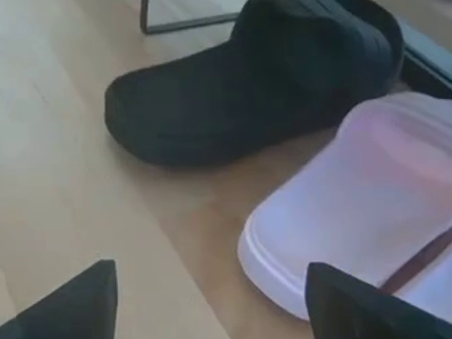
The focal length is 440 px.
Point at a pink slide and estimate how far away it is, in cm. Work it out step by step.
Position in the image: (414, 164)
Opposite edges: (326, 150), (423, 246)
Size in the image = √((423 - 326)² + (246 - 150)²) = 136 px
Real size ≈ 8.6 cm
Depth = focal length × real size / size in the image = 440 × 8.6 / 136 = 27.8 cm
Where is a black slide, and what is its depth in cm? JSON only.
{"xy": [200, 109], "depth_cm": 31.1}
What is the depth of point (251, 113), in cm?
31.5
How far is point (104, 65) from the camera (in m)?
0.377
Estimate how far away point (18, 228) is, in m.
0.263
